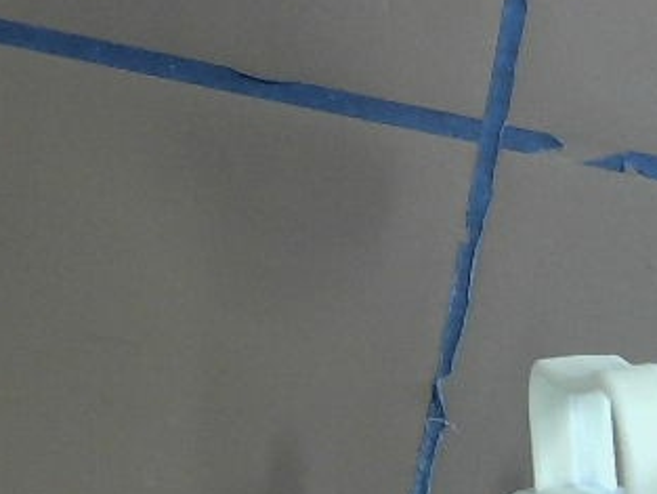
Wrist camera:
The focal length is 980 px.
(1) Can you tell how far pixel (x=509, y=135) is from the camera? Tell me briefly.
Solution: 40.9 cm from the camera.
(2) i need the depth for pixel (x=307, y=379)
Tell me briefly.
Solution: Roughly 41.0 cm.
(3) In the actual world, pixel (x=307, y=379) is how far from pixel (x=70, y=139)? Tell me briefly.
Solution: Approximately 13.8 cm.
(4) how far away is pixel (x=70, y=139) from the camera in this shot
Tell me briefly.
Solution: The depth is 40.6 cm.
